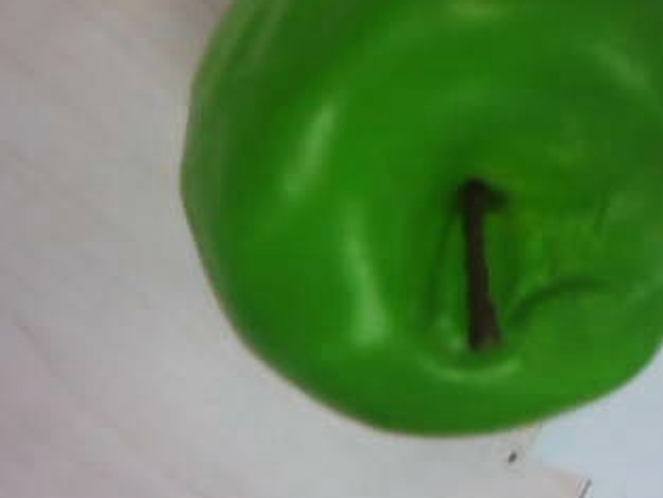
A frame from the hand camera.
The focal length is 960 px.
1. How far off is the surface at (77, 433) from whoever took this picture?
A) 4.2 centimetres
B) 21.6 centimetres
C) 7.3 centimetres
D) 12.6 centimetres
B
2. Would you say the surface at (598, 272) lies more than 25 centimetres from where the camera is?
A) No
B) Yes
A
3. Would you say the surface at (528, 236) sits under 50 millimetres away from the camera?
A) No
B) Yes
A
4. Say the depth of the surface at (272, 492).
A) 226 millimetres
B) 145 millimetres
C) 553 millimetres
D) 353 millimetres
A
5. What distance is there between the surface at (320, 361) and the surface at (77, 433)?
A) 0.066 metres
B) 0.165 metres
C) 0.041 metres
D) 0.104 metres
D
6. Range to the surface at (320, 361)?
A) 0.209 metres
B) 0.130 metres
B
